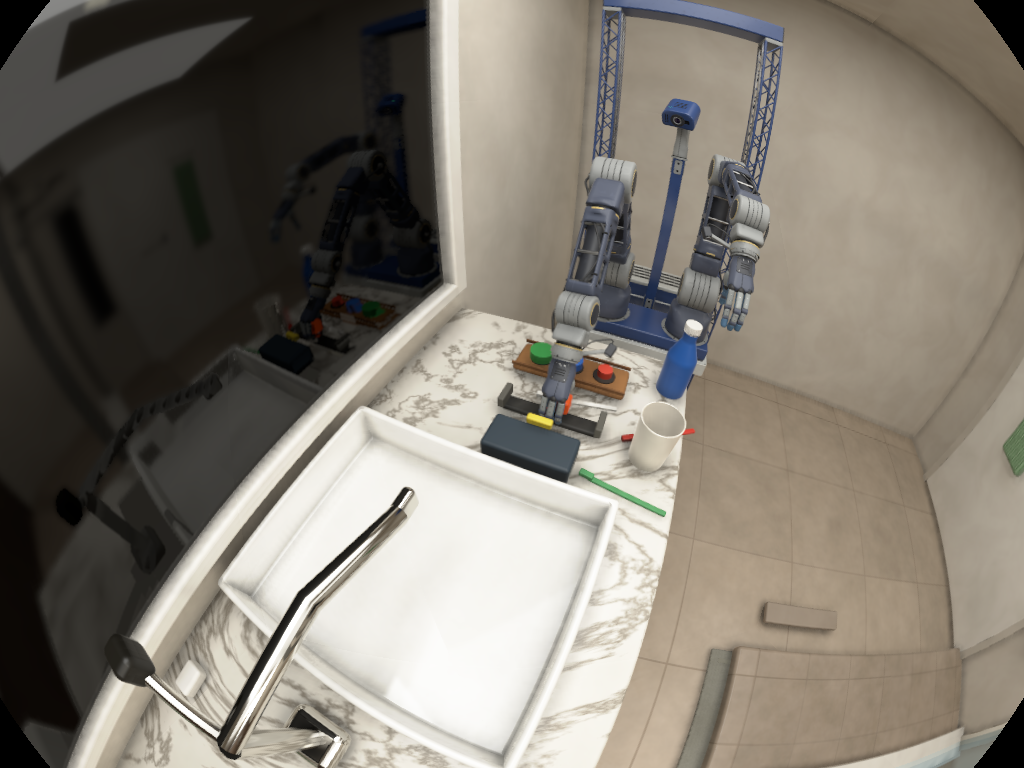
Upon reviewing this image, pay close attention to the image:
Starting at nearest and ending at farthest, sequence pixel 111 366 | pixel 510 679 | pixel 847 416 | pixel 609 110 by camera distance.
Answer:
pixel 111 366
pixel 510 679
pixel 609 110
pixel 847 416

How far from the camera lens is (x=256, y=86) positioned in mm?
261

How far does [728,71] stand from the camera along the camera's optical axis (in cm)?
114.0

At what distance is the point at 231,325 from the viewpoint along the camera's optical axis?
0.379 m

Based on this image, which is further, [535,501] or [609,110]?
[609,110]

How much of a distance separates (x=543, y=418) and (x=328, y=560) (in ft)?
1.543

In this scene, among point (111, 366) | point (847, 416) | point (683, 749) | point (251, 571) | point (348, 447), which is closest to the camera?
point (111, 366)

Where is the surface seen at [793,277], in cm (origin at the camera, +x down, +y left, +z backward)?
(-65.9, -174.2, -169.8)

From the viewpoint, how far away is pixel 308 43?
28.4cm

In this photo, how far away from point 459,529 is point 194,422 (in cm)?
45.6

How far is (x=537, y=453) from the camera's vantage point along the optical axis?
0.619 meters

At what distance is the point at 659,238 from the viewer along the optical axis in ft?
3.352

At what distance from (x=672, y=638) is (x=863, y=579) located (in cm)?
127.6

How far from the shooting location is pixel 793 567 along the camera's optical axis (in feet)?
4.082

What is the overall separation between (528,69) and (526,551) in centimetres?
143.8

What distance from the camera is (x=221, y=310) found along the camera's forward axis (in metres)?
0.357

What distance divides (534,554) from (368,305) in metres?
0.541

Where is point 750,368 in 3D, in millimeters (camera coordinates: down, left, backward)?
(-112, -1723, -2223)

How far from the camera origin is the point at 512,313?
5.139ft

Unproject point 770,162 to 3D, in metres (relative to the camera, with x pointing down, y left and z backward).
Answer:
(-1.217, -1.420, -1.364)

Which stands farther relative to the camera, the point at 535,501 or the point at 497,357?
the point at 497,357

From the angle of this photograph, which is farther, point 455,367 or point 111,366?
point 455,367

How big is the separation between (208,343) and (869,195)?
2.755m
